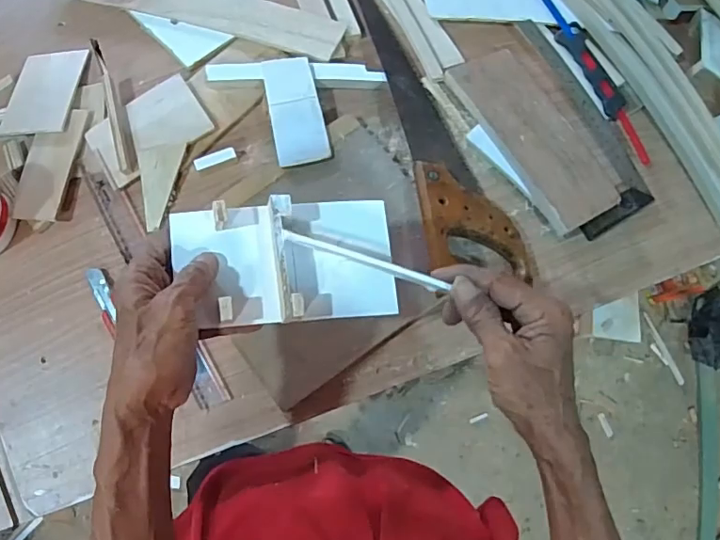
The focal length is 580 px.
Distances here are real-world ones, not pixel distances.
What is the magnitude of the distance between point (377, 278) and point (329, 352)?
143 millimetres

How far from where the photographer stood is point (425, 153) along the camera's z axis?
58.1 cm

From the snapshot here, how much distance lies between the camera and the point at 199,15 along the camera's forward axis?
61.7 cm

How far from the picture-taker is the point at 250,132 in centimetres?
59.7

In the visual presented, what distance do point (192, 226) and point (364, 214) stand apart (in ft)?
0.41

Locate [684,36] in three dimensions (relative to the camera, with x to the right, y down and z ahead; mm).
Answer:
(468, -357, 690)

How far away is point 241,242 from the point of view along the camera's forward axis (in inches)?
15.92

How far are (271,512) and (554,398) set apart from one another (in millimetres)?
256

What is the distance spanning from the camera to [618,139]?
63.2 cm

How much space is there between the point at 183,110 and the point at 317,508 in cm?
42.4

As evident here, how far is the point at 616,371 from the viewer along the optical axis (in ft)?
4.59

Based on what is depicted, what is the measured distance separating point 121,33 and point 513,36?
0.46 m

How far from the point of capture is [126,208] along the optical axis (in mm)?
573

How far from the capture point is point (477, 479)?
130.4 centimetres

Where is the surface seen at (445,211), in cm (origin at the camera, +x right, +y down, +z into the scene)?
(8.2, -5.8, 55.1)

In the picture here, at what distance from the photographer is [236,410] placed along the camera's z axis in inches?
20.97

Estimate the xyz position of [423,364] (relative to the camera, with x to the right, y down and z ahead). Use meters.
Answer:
(0.062, 0.090, 0.558)
